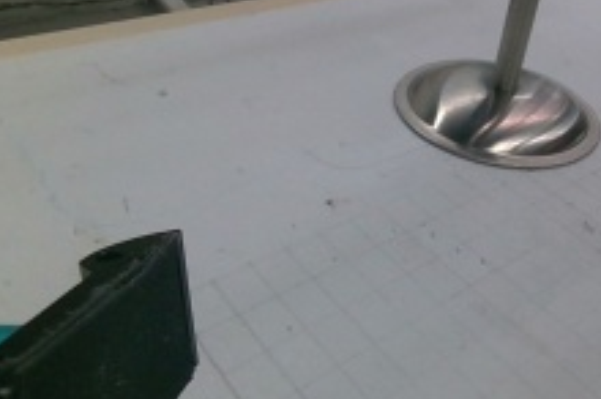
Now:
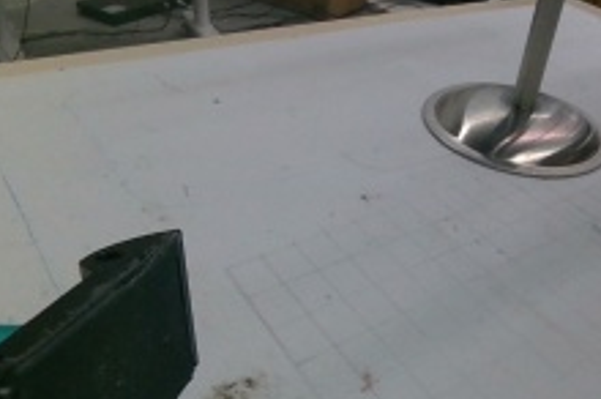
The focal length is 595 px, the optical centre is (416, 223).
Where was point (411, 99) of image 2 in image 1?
[382, 82]
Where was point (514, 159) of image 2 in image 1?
[495, 149]
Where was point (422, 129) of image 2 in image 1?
[393, 118]
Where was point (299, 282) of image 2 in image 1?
[255, 312]
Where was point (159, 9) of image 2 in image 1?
out of view
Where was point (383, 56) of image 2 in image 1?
[350, 32]
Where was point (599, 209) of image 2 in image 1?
[590, 203]
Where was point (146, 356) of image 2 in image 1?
on the gripper
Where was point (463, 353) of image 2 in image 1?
[443, 390]
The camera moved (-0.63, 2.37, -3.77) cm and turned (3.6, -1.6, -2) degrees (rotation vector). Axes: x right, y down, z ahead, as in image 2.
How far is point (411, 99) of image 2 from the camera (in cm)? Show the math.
Match in image 1: (382, 82)
Lens distortion: small
Without the rotation = (382, 82) rotated by (-3.6, 1.6, 2) degrees = (403, 120)
Disparity in y = 120 − 99 = 21 px
Pixels from centre = 120 − 223 = -103 px
Depth = (focal length × move down − pixels from centre × move ahead) / disparity = (595 × 2.37 − (-103) × (-3.77)) / 21 = (1410.15 − 388.31) / 21 = 1021.84 / 21 = 48.7 cm
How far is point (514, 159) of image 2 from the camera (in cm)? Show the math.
Match in image 1: (495, 149)
Lens distortion: small
Without the rotation = (495, 149) rotated by (-3.6, 1.6, 2) degrees = (513, 190)
Disparity in y = 190 − 159 = 31 px
Pixels from centre = 190 − 223 = -33 px
Depth = (focal length × move down − pixels from centre × move ahead) / disparity = (595 × 2.37 − (-33) × (-3.77)) / 31 = (1410.15 − 124.41) / 31 = 1285.74 / 31 = 41.5 cm
